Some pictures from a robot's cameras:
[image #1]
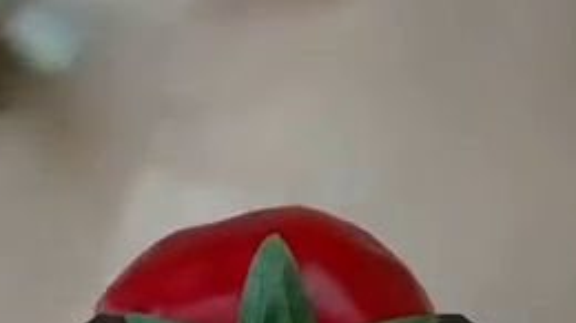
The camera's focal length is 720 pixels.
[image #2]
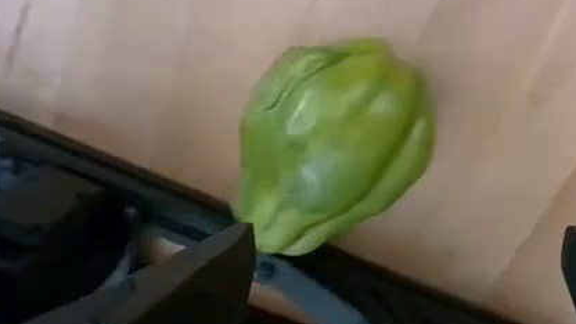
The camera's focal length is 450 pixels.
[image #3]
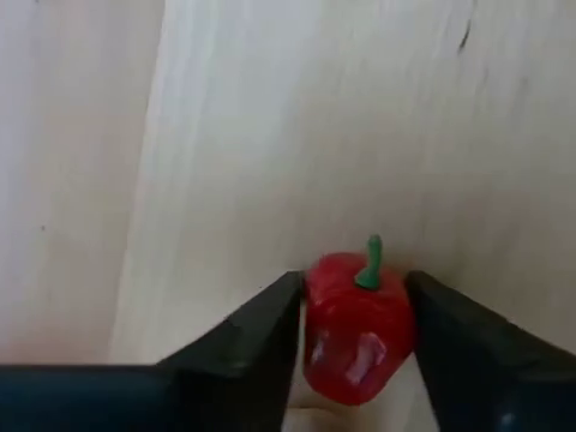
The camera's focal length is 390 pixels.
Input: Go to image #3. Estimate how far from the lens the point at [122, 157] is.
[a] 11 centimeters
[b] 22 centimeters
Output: a
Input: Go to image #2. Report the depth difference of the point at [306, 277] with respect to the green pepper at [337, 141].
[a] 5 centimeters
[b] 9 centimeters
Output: a
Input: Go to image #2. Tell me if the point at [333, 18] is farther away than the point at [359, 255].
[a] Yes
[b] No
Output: b
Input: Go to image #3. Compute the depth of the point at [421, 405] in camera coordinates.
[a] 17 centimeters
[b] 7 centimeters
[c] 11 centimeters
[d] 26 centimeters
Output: c
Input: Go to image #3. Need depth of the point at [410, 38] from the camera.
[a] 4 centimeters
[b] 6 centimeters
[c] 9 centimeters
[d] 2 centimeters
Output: c
